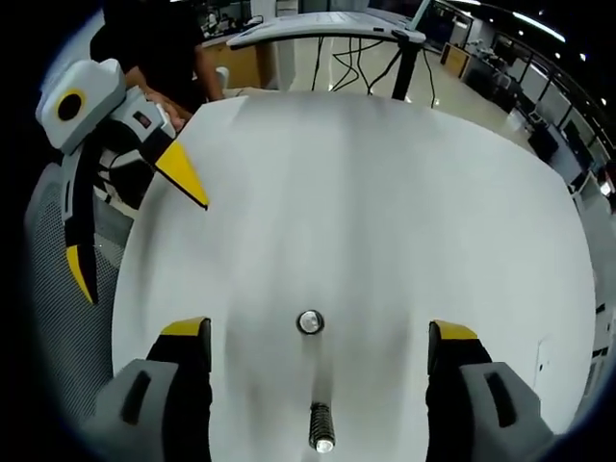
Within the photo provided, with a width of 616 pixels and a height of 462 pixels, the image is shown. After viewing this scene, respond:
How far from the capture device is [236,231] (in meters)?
0.187

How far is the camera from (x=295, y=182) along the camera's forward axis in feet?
0.694

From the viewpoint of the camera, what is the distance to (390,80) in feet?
6.089

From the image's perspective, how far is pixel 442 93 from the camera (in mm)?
1953

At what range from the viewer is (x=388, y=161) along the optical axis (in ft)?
0.748

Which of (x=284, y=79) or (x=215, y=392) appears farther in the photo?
(x=284, y=79)

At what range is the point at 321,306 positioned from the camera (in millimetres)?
159

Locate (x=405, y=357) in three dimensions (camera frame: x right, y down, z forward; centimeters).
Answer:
(7.6, 10.3, 13.8)

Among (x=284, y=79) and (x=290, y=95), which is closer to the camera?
(x=290, y=95)

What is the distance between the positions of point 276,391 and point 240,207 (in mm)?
177

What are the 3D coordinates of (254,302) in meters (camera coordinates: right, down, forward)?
(-0.051, 0.056, 0.159)

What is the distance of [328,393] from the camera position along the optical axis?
5.00 inches

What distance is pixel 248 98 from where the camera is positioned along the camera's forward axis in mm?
302

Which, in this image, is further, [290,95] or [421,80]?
[421,80]

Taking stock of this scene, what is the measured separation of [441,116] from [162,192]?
0.489 metres

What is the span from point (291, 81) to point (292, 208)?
234.4 centimetres

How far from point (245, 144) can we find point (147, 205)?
16.1cm
